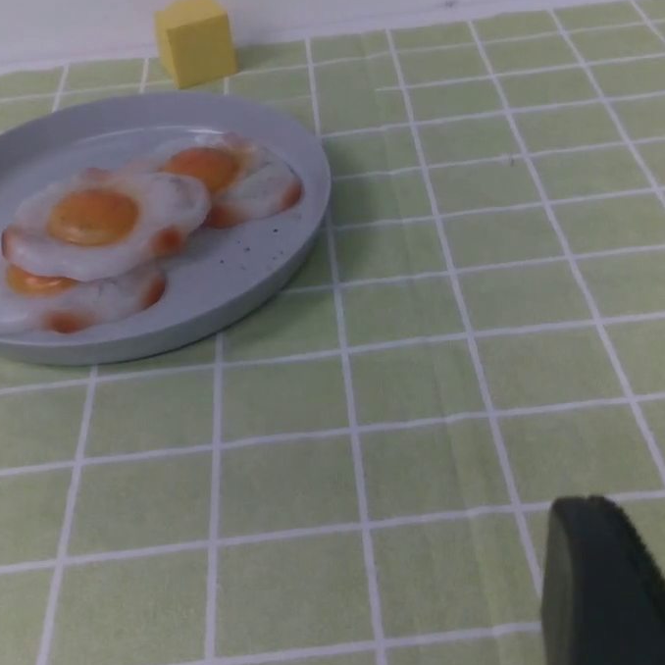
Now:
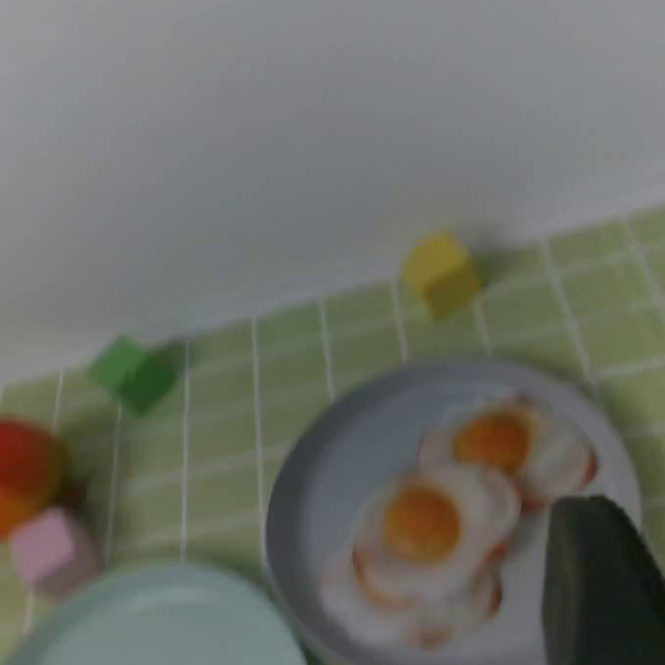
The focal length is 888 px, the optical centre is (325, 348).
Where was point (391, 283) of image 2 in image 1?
[143, 62]
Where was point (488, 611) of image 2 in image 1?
[143, 303]
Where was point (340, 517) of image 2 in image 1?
[11, 224]
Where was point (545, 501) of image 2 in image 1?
[238, 217]
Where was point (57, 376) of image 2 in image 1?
out of view
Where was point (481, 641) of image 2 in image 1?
[125, 324]
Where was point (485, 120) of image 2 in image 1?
out of view
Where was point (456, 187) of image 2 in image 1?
out of view
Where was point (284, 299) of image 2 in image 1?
[25, 63]
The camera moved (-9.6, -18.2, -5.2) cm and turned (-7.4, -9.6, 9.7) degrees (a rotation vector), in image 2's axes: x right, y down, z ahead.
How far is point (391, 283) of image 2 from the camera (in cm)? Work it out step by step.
In image 1: (143, 62)
Lens distortion: small
With the camera's turn undone = (143, 62) rotated by (7.4, 9.6, -9.7) degrees = (232, -38)
Shift in y = -38 - 283 = -321 px
Pixels from centre = -38 - 348 = -386 px
Depth = (focal length * move down - pixels from centre * move ahead) / shift = (888 * (-18.2) - (-386) * (-5.2)) / (-321) = (-16161.6 - 2007.2) / (-321) = -18168.8 / (-321) = 56.6 cm
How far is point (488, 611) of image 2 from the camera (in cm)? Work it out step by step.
In image 1: (143, 303)
Lens distortion: small
With the camera's turn undone = (143, 303) rotated by (7.4, 9.6, -9.7) degrees = (278, 208)
Shift in y = 208 - 611 = -403 px
Pixels from centre = 208 - 348 = -140 px
Depth = (focal length * move down - pixels from centre * move ahead) / shift = (888 * (-18.2) - (-140) * (-5.2)) / (-403) = (-16161.6 - 728) / (-403) = -16889.6 / (-403) = 41.9 cm
